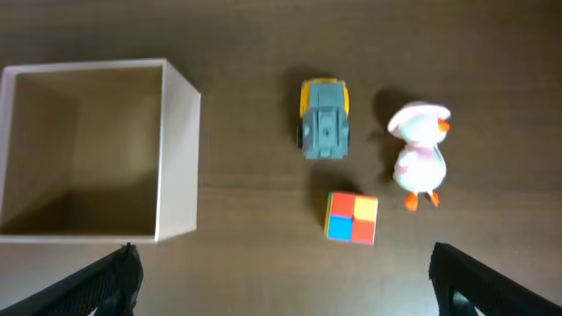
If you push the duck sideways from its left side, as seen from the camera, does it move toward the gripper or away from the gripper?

away from the gripper

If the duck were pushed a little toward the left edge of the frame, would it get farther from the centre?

no

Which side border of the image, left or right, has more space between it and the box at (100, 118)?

right

